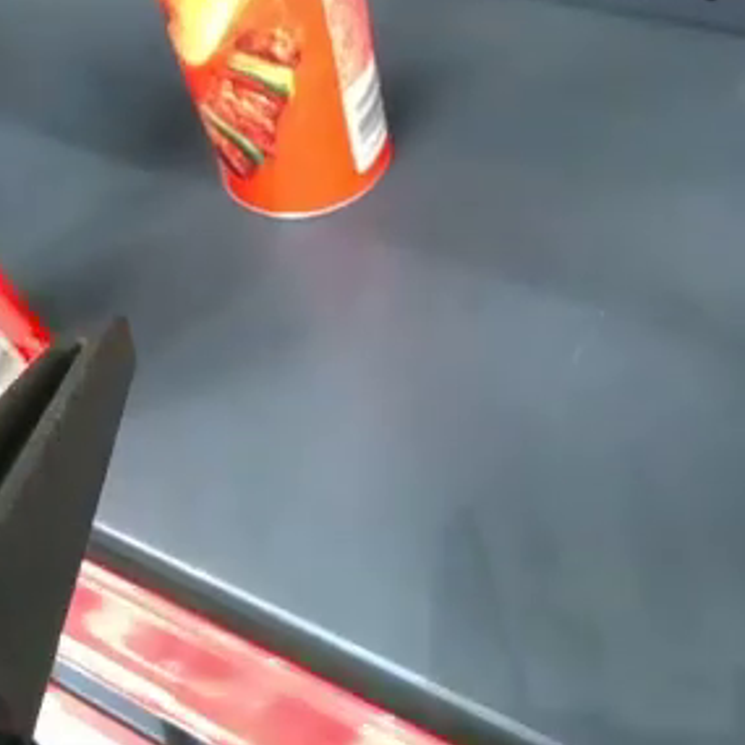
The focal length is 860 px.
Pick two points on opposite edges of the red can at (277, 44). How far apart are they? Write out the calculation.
True span ≈ 6.2 cm
Endpoints: (181, 64), (370, 26)
Span in pixels = √((370 - 181)² + (64 - 26)²) = 193 px
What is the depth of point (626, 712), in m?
0.20
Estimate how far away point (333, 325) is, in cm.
28.3
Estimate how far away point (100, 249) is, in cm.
31.7
